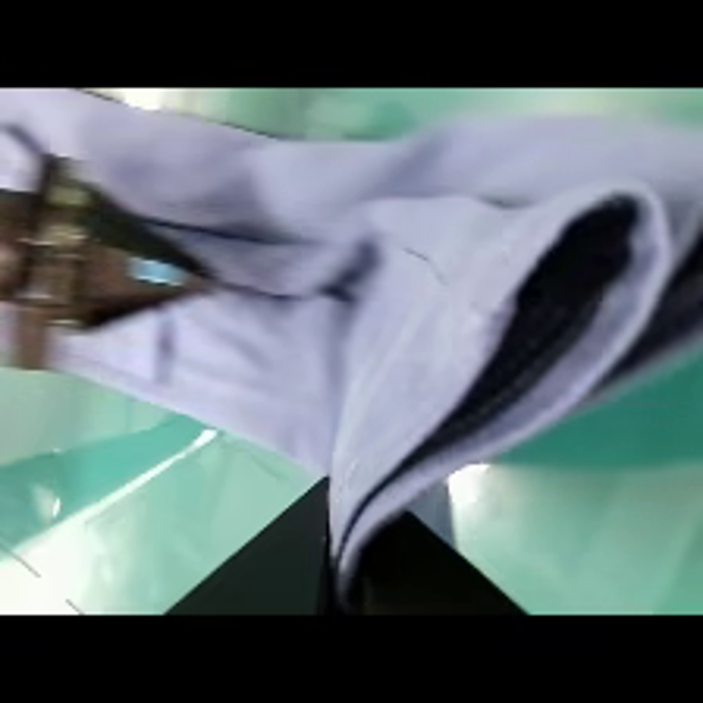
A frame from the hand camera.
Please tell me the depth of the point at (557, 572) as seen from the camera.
13.8 inches
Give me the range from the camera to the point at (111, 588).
22.3 inches
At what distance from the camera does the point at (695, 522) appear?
12.3 inches
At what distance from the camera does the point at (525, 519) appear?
14.0 inches
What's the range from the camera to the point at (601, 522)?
13.2 inches
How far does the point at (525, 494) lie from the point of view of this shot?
13.9 inches
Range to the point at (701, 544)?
12.3 inches
